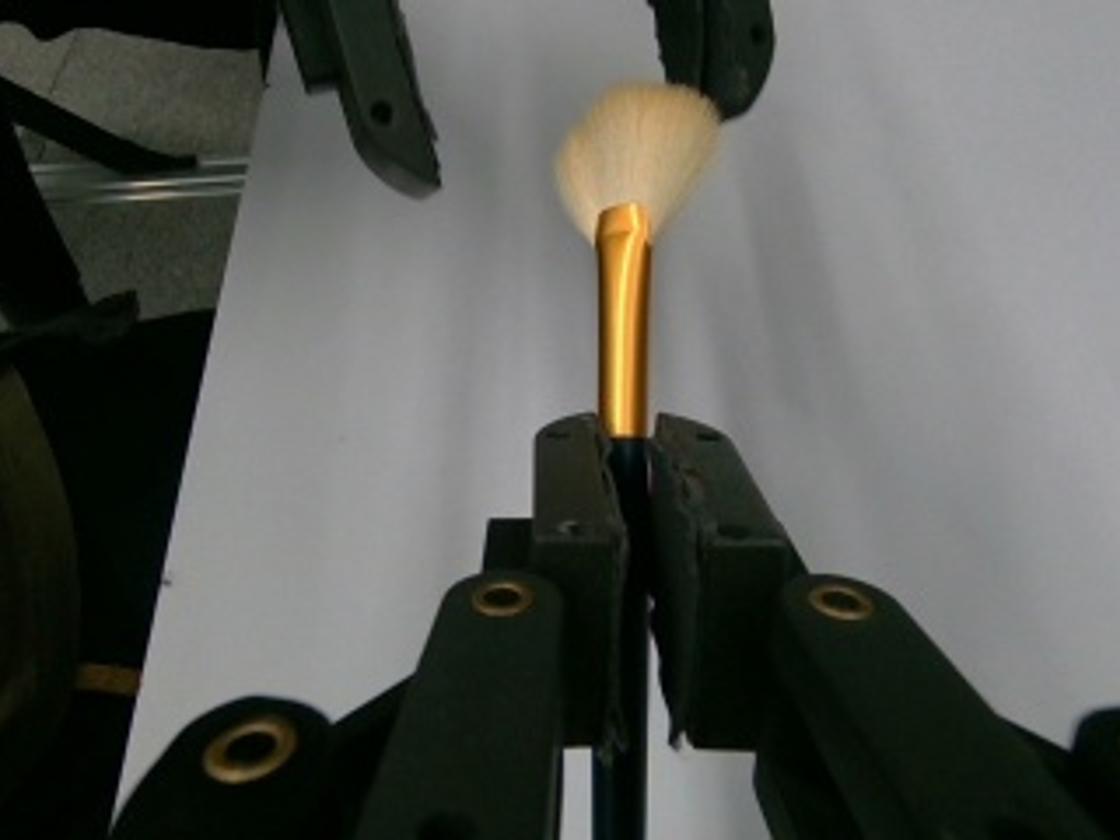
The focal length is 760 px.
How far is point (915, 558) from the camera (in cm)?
18.9
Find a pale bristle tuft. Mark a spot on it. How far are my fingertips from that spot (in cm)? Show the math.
Where the fingertips would meet: at (608, 465), depth ≈ 11.2 cm
Pale bristle tuft: at (645, 138), depth ≈ 9.0 cm
Ahead = object depth - fingertip depth = 9.0 - 11.2 = -2.2 cm
Right of the fingertips ≈ 0.3 cm
Down from the fingertips ≈ -4.0 cm
Total distance = √(ahead² + right² + down²) = √((-2.2)² + 0.3² + (-4.0)²) = 4.6 cm
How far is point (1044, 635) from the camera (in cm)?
17.7
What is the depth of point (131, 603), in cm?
31.3
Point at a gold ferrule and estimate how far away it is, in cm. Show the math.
Pixel: (624, 250)
Opposite edges: (623, 204), (623, 435)
Size in the image = 435 - 204 = 231 px
Actual size ≈ 2.8 cm
Distance = focal length × actual size / size in the image = 760 × 2.8 / 231 = 9.2 cm
